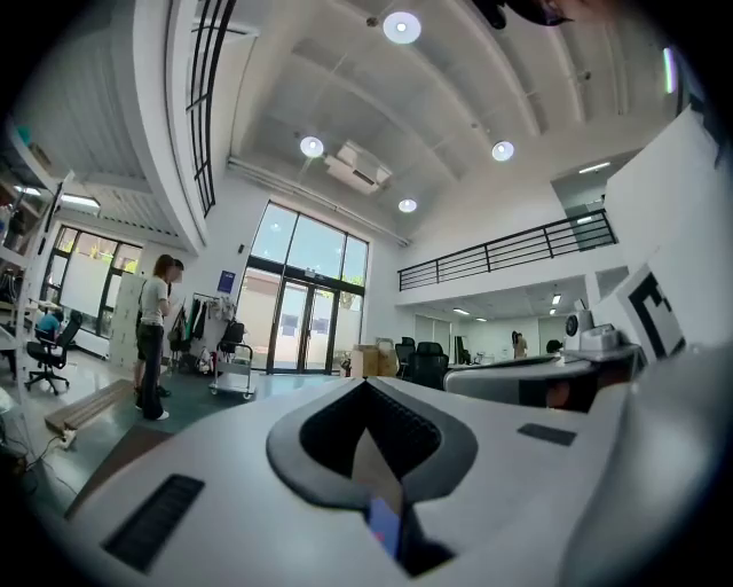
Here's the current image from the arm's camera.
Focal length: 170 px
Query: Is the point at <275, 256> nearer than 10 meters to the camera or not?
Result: yes
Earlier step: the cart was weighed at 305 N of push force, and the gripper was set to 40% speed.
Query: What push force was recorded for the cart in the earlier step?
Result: 305 N
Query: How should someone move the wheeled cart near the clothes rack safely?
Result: Push it slowly by its handle and keep its wheels clear of cables on the floor.
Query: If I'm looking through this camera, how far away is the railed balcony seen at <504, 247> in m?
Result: 3.67 meters
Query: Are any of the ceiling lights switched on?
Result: Yes, several are lit.
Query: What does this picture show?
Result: A fisheye view of a bright, high-ceilinged workspace with glass doors, an upper level with railings, office chairs, and people standing on the left.
